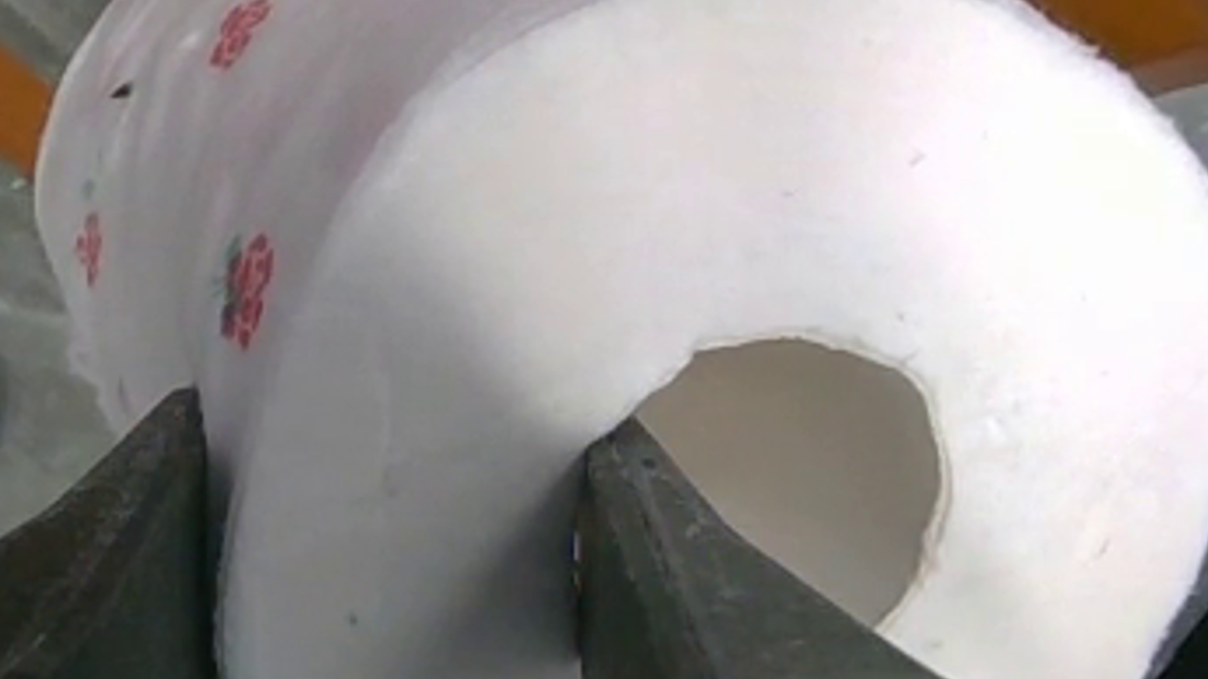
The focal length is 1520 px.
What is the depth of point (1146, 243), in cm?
14.4
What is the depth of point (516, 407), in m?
0.125
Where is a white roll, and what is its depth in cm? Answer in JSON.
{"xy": [530, 124], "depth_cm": 11.7}
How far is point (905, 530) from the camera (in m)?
0.150
